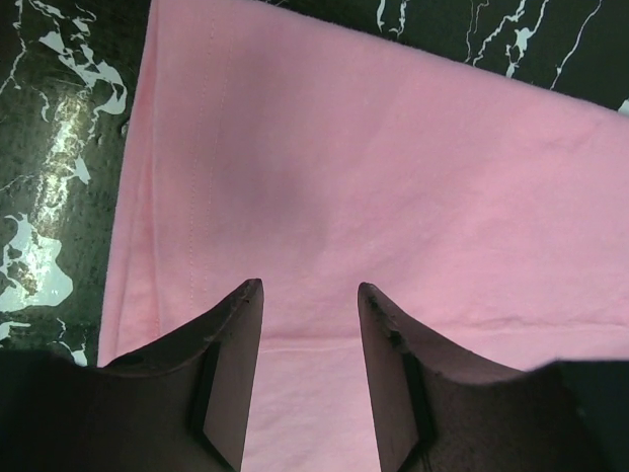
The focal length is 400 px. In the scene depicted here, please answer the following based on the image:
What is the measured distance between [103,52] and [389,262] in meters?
0.151

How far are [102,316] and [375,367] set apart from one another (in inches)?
4.74

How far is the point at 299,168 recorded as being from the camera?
17.1 cm

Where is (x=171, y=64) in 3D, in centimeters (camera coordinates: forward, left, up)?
(14.2, 5.2, 6.2)

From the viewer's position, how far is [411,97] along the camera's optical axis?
0.573ft

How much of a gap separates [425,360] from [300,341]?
136 millimetres

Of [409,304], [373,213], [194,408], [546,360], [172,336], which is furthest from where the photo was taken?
[546,360]

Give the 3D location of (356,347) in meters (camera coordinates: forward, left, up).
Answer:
(0.217, -0.023, -0.062)

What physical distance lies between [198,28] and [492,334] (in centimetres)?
23.1

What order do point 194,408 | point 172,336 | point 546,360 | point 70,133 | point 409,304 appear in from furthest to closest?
point 546,360 → point 409,304 → point 70,133 → point 172,336 → point 194,408

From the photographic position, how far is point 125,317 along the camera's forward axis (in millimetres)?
171

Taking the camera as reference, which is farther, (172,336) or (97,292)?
(97,292)

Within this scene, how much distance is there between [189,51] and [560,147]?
0.625 ft

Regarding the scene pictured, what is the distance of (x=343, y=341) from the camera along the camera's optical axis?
213 mm

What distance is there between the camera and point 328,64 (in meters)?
0.159

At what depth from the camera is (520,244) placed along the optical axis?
226 millimetres

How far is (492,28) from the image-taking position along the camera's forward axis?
174 millimetres

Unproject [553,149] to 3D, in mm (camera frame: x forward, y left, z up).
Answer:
(209, -128, 46)

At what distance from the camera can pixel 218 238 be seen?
17.1 centimetres

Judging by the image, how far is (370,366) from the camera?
0.416ft

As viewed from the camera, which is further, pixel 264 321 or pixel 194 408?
pixel 264 321
